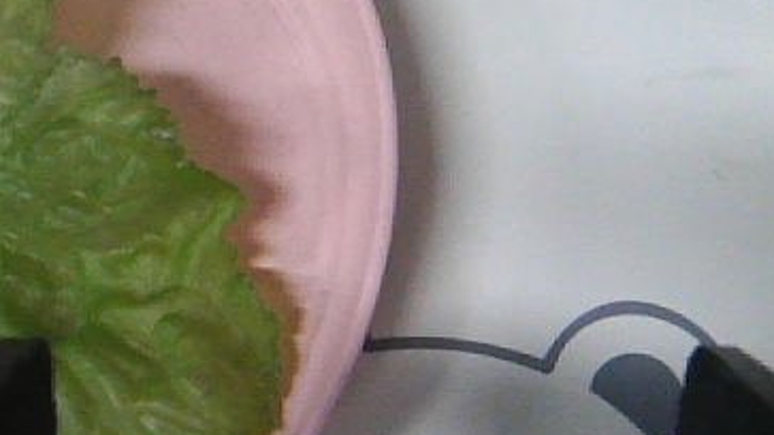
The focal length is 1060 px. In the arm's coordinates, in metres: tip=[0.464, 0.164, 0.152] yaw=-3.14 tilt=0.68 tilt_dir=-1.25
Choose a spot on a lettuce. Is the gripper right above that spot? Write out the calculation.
Lettuce: at (22, 195)
Spot straight below the gripper: (472, 430)
Offset right in the picture ≈ -0.085 m
Offset up in the picture ≈ 0.044 m
Picture right, in the arm's axes = (cos(yaw), sin(yaw)) = (cos(-3.14), sin(-3.14)) = (-1.000, -0.002)
Picture up, in the arm's axes = (-sin(yaw), cos(yaw)) = (0.002, -1.000)
Move = offset right · picture right + offset up · picture up = -0.085 · (-1.000, -0.002) + 0.044 · (0.002, -1.000) = (0.085, -0.044) m
Target = tip + move = (0.464, 0.164) + (0.085, -0.044) = (0.549, 0.120) m
Distance to move = √(0.085² + (-0.044)²) = 0.096 m
Lined up (within 0.02 m)? 0.096 ≥ 0.02, so no
